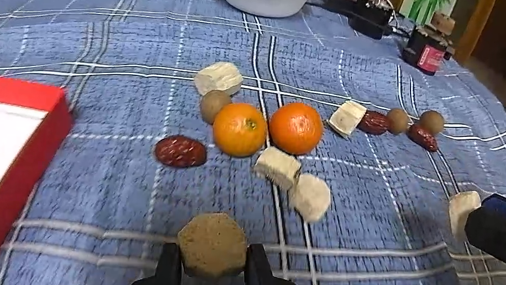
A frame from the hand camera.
Prompt: Which horizontal direction in the frame leads the brown hexagonal chunk to the red box @ column 17, row 178?
Response: left

Prompt: Is the brown hexagonal chunk under 1.1 cm across? True or false?
Response: false

Prompt: On the screen, to get to the brown hexagonal chunk, which vertical direction does the red box @ column 17, row 178 need to take?
Response: down

